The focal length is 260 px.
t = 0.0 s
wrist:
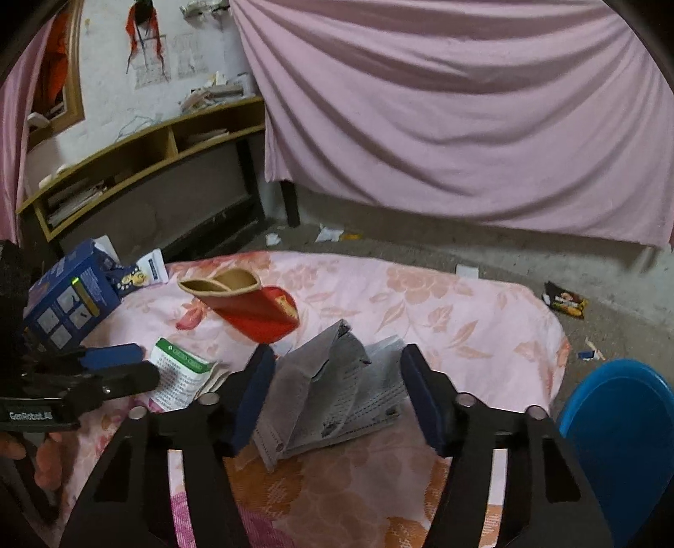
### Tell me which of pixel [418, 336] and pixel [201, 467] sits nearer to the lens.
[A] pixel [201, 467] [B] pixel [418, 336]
A

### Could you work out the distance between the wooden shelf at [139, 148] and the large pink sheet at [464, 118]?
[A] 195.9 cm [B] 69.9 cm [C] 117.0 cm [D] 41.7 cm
C

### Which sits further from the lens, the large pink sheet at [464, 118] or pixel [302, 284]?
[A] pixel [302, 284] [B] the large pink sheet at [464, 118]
B

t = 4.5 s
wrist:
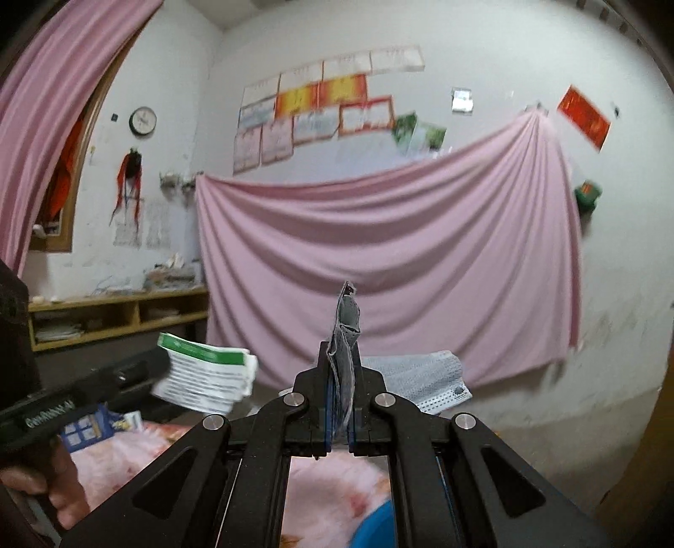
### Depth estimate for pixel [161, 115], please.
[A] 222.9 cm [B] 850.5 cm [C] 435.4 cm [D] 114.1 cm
D

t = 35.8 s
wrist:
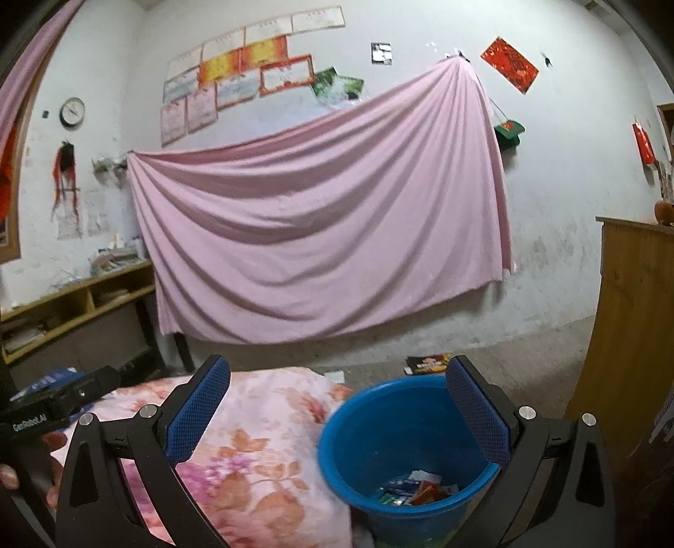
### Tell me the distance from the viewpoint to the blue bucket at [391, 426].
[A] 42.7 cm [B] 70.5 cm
A

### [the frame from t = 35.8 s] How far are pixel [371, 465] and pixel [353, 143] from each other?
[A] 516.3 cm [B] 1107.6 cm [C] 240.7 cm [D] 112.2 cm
D

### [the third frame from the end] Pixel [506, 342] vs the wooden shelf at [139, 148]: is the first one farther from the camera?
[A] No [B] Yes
A

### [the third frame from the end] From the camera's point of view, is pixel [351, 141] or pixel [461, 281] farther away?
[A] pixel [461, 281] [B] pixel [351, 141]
B

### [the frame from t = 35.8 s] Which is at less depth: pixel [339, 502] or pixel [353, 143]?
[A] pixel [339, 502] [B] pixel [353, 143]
A

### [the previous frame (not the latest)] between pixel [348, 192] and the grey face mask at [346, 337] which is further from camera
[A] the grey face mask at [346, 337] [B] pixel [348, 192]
B

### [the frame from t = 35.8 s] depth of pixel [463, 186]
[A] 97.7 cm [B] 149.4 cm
A

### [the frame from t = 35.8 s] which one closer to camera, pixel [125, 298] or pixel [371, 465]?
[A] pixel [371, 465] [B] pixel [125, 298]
A

